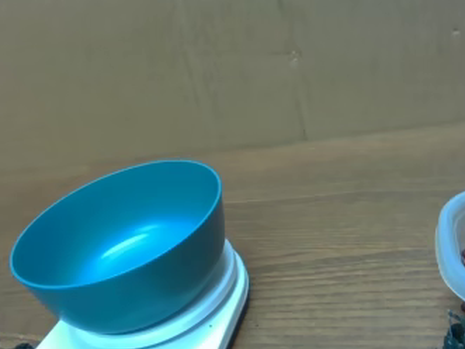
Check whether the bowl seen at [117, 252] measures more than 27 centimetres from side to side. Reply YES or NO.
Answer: NO.
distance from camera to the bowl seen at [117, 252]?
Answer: 42 centimetres.
